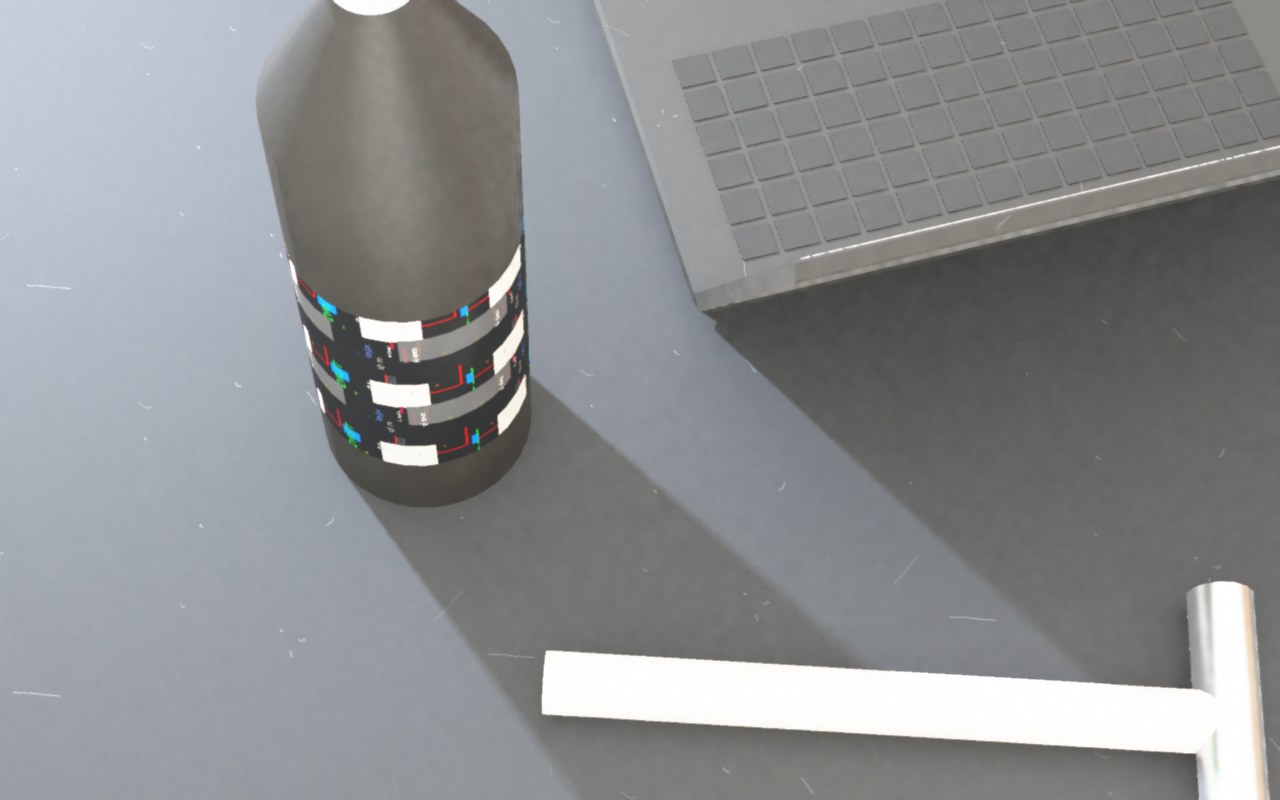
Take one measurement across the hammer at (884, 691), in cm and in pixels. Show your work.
Physical size ≈ 28.1 cm
Opposite edges: (543, 691), (1260, 691)
Apparent size = 1260 − 543 = 717 px
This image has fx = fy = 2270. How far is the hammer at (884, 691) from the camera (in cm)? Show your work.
Depth = focal length × physical size ÷ apparent size = 2270 × 28.1 ÷ 717 = 89.0 cm
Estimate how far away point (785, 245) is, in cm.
99.4
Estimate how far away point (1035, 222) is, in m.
0.807
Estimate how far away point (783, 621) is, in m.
0.925
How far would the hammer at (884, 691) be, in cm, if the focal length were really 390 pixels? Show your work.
Depth = focal length × physical size ÷ apparent size = 390 × 28.1 ÷ 717 = 15.3 cm
